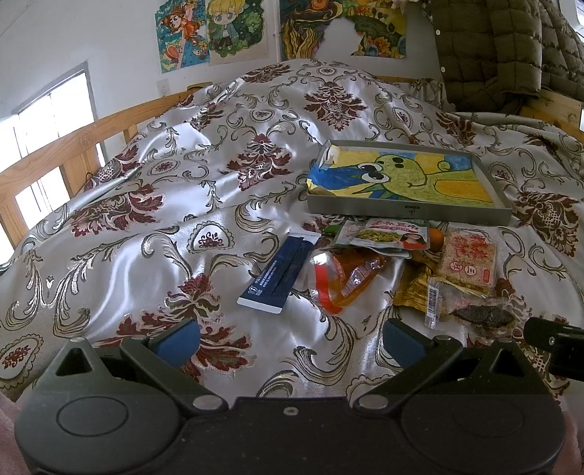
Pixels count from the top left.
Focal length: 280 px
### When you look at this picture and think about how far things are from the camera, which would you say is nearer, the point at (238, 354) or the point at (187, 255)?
the point at (238, 354)

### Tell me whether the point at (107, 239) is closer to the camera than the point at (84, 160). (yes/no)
yes

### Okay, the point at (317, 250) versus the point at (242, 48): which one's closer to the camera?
the point at (317, 250)

